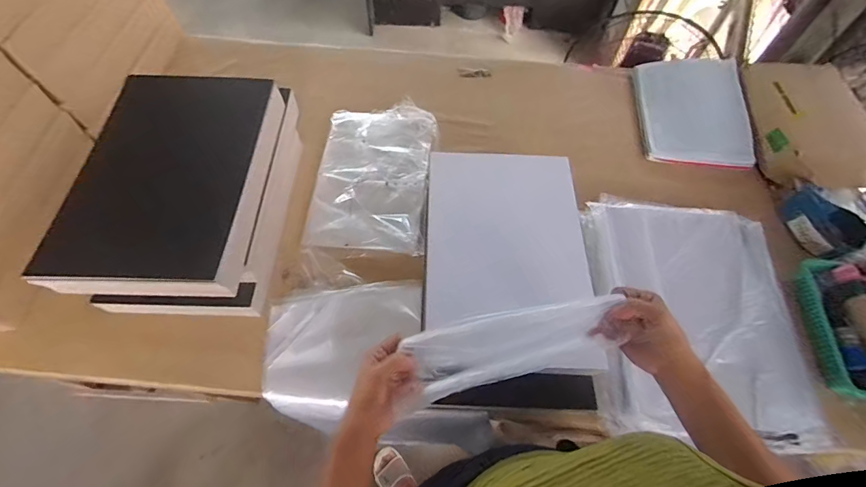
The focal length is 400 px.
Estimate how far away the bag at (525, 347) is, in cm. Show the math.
Edges: (418, 365), (625, 300)
Actual size ≈ 25.6 cm
Size in pixels = √((625 - 418)² + (365 - 300)²) = 217 px
Distance = focal length × actual size / size in pixels = 400 × 25.6 / 217 = 47.2 cm
